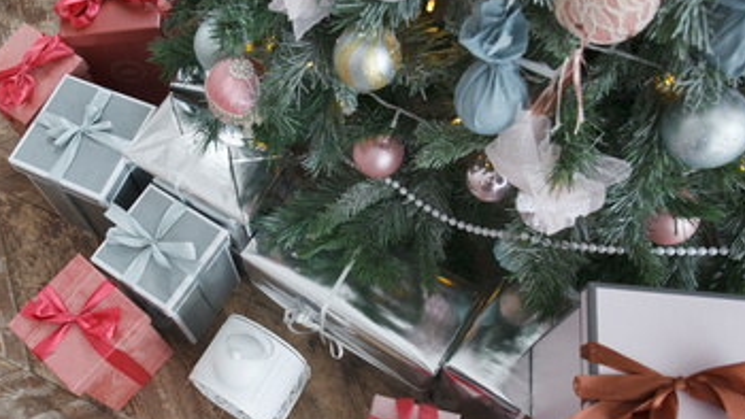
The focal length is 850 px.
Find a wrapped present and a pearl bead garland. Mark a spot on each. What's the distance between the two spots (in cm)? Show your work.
Wrapped present: pixel (367, 313), depth: about 120.2 cm
Pearl bead garland: pixel (554, 243), depth: about 103.5 cm
Gap in the image plane: about 23.1 cm
Depth gap = 120.2 - 103.5 = 16.7 cm
Straight-line distance = sqrt(gap in the image plane^2 + depth gap^2) = sqrt(23.1^2 + 16.7^2) = 28.5 cm
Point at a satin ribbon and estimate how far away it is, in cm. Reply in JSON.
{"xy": [660, 405], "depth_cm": 88.8}
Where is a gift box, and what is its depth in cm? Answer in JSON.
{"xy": [658, 392], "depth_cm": 89.3}
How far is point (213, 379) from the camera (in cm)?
124.8
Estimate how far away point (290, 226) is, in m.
1.188
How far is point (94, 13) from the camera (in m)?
1.385
